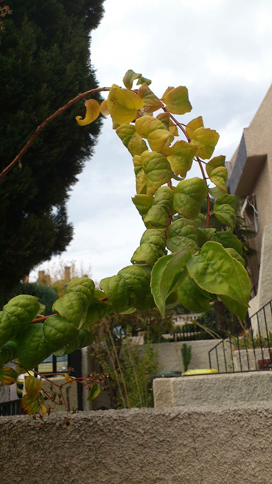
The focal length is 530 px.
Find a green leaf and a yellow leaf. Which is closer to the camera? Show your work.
Green leaf: at (167, 277), depth ≈ 65.0 cm
Yellow leaf: at (123, 104), depth ≈ 73.1 cm
Depths: 65.0 < 73.1
Closer: green leaf
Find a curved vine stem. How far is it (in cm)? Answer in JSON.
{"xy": [197, 161], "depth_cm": 72.5}
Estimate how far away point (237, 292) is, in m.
0.64
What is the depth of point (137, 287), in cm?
68.1
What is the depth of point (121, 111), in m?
0.73
